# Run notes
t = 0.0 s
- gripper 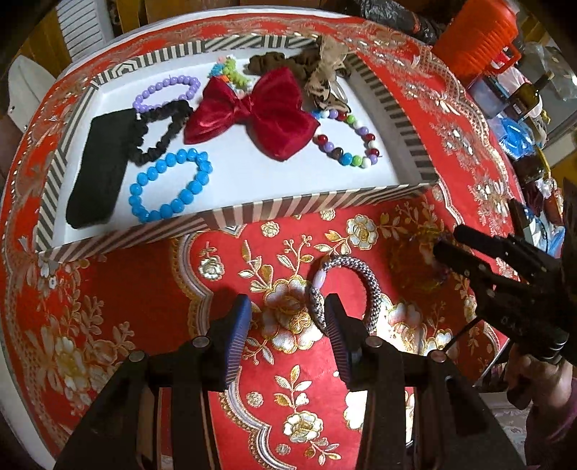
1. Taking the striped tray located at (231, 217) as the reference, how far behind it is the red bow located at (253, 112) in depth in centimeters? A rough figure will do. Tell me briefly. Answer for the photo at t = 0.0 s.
Just about 3 centimeters.
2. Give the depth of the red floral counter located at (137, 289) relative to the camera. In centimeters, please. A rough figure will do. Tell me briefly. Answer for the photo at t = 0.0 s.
Approximately 12 centimeters.
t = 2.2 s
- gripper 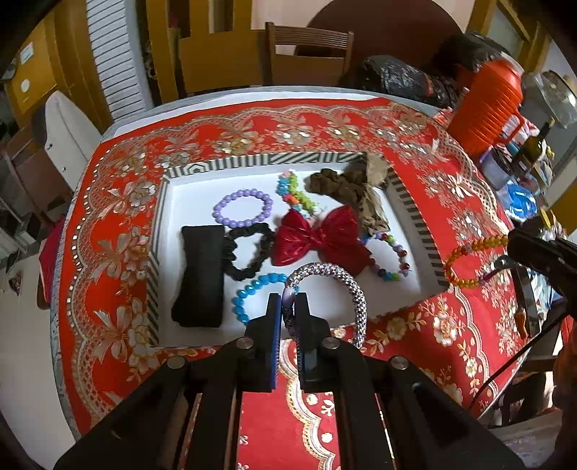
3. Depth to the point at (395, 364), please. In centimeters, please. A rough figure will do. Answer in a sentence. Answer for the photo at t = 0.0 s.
I'd say 6 centimeters.
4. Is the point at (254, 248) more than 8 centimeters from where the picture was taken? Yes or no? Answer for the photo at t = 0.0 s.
Yes.
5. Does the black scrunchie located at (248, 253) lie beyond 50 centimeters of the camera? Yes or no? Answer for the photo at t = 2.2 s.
No.
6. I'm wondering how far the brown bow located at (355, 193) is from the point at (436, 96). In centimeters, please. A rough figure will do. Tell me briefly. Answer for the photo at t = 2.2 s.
About 94 centimeters, straight-line.
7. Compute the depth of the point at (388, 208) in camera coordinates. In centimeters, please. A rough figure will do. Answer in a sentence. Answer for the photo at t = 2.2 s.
The point at (388, 208) sits about 30 centimeters away.
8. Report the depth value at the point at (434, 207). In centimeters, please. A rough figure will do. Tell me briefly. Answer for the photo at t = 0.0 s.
Estimated at 19 centimeters.
